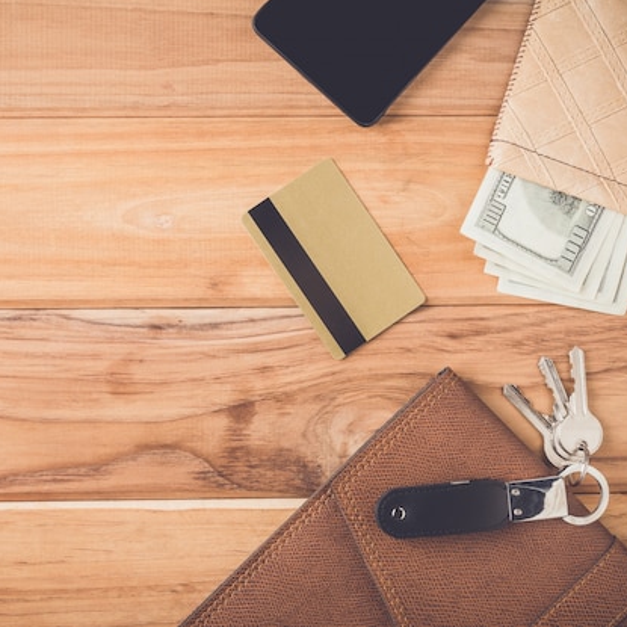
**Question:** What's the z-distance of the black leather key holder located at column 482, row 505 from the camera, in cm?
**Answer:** around 38.3 centimetres

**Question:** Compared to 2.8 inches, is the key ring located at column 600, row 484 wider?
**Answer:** no

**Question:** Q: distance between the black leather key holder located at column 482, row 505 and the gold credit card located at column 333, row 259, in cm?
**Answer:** around 14.1 centimetres

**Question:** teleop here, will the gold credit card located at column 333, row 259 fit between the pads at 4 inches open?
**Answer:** yes

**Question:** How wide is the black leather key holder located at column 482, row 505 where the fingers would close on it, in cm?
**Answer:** around 2.3 centimetres

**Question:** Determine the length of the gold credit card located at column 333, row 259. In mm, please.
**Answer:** around 89 millimetres

